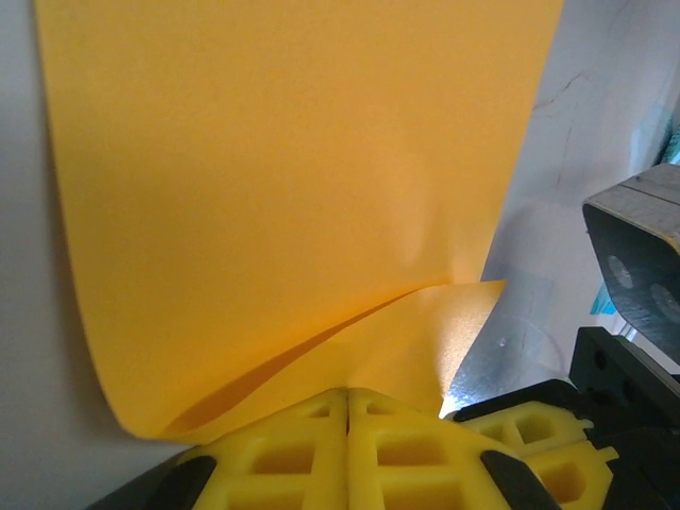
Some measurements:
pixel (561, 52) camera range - 119 millimetres
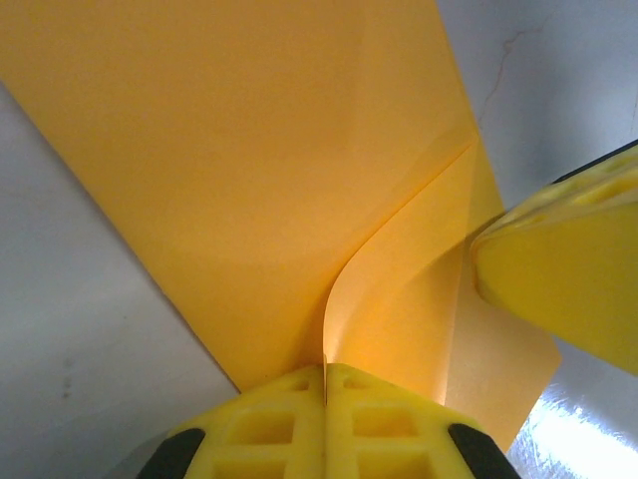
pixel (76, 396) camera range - 67 millimetres
